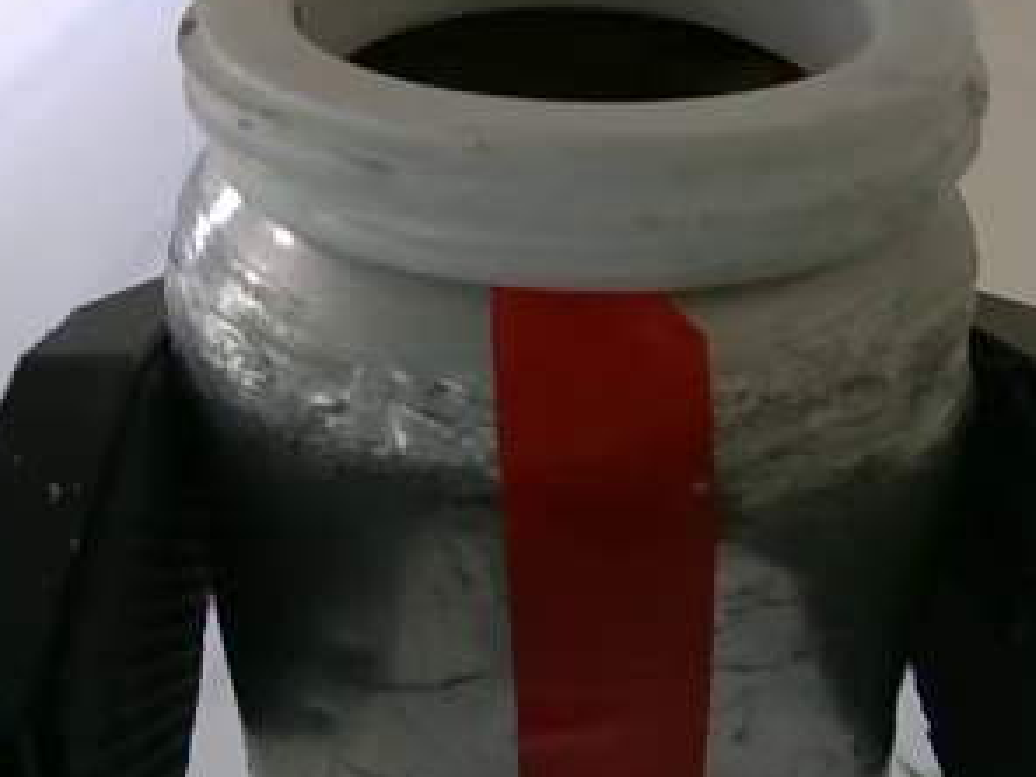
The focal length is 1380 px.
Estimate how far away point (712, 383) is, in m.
0.063
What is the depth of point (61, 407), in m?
0.073
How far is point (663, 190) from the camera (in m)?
0.061
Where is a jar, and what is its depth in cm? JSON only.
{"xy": [575, 264], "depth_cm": 6.2}
